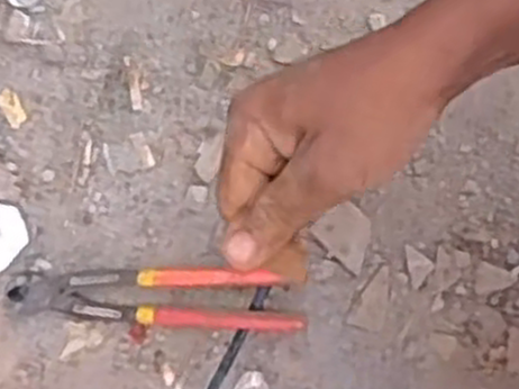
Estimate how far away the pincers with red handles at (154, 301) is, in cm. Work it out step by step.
Endpoints: (9, 303), (301, 316)
Physical size ≈ 21.7 cm
Size in the image = √((301 - 9)² + (316 - 303)²) = 292 px
Focal length ≈ 890 px
Distance = focal length × physical size / size in the image = 890 × 21.7 / 292 = 66.1 cm
